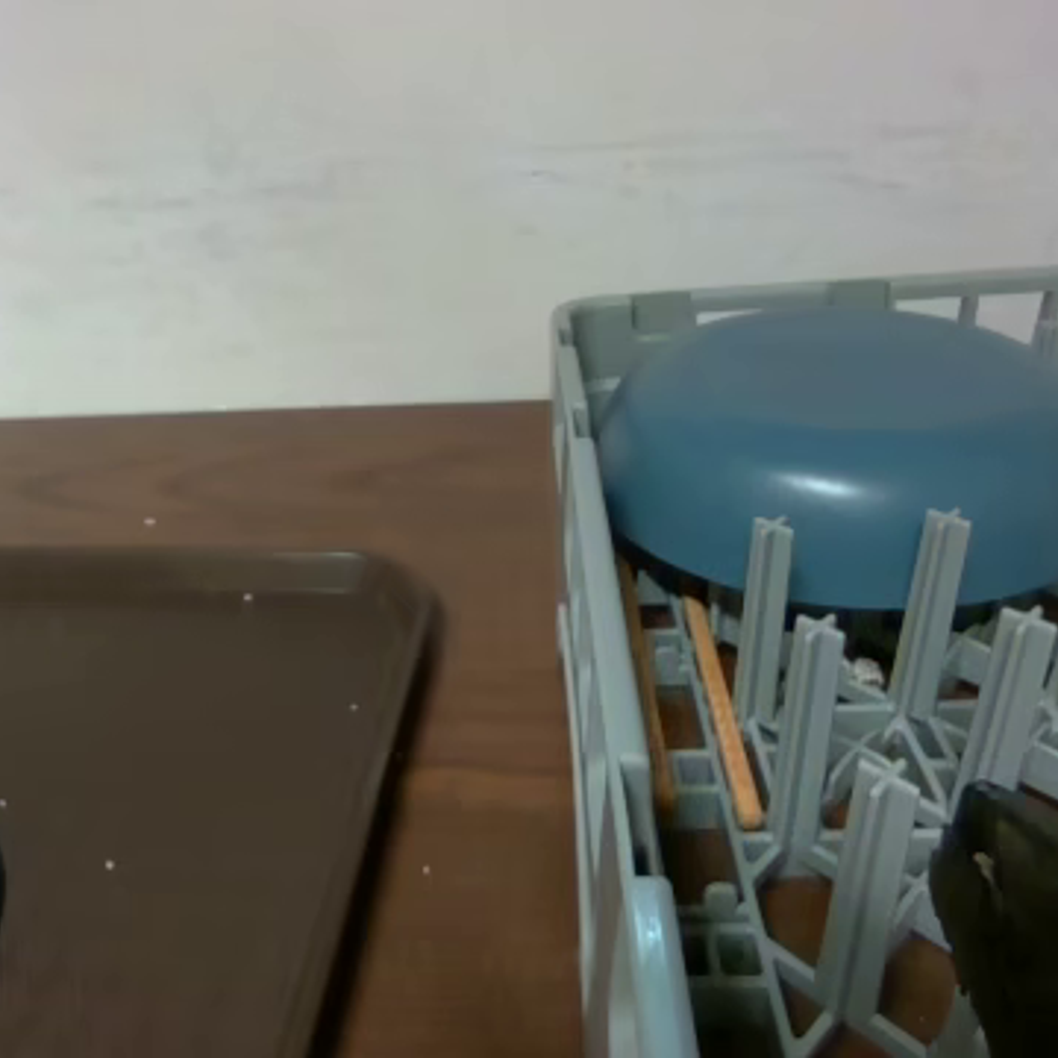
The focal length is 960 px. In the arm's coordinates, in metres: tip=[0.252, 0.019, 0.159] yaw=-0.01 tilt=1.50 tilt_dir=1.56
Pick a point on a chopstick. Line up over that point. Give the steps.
Chopstick: at (739, 774)
Spot straight below the gripper: below the image
Gap right in the image ≈ 0.074 m
Gap up in the image ≈ 0.159 m
Image right, in the arm's axes = (cos(yaw), sin(yaw)) = (cos(-0.01), sin(-0.01)) = (1.000, -0.010)
Image up, in the arm's axes = (-sin(yaw), cos(yaw)) = (0.010, 1.000)
Move = gap right * image right + gap up * image up = 0.074 * (1.000, -0.010) + 0.159 * (0.010, 1.000) = (0.076, 0.158) m
New position = tip + move = (0.252, 0.019) + (0.076, 0.158) = (0.328, 0.177) m
Distance to move = sqrt(0.076^2 + 0.158^2) = 0.175 m
Lined up before the move (within 0.02 m)? 0.175 >= 0.02, so no
